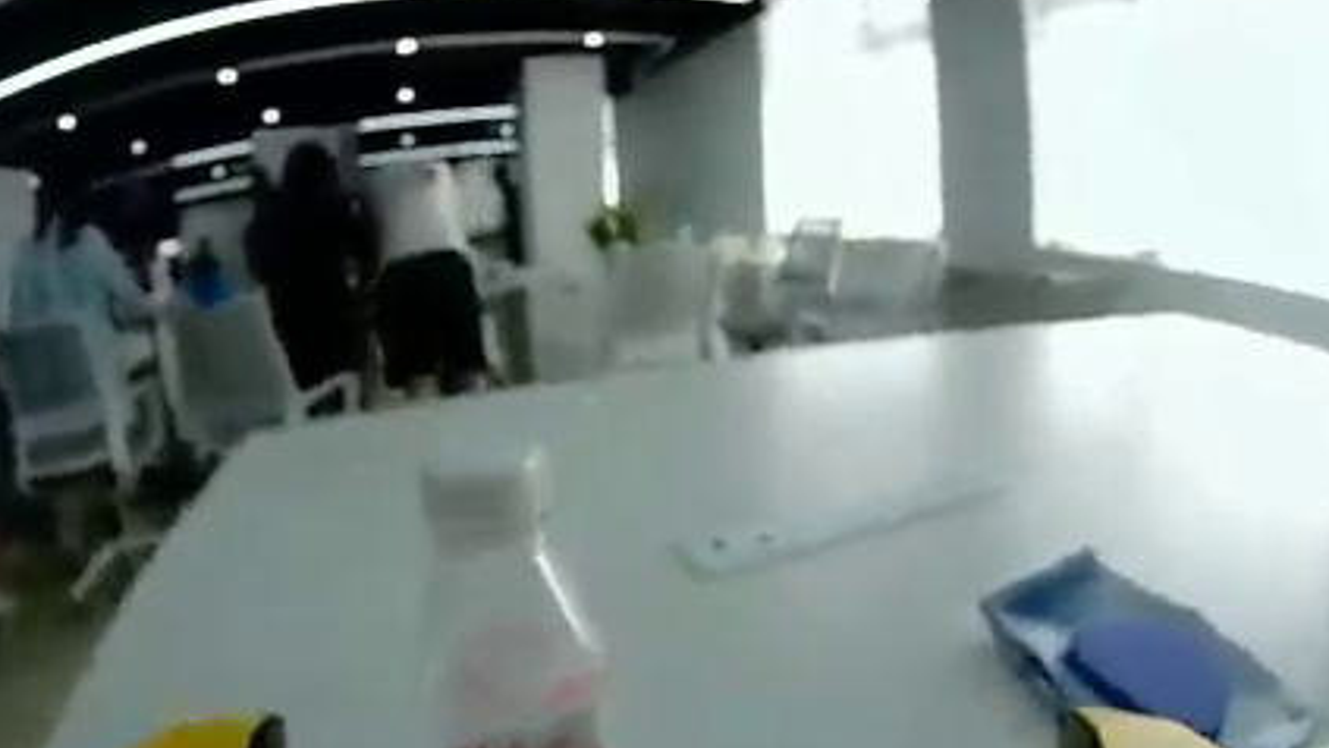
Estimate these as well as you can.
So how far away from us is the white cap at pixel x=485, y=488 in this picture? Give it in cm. 15.8 cm.
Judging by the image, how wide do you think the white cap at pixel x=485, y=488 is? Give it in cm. 3.1 cm.
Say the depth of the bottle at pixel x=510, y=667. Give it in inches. 6.4 in.
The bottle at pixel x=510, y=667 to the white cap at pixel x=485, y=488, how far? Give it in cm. 4.8 cm.
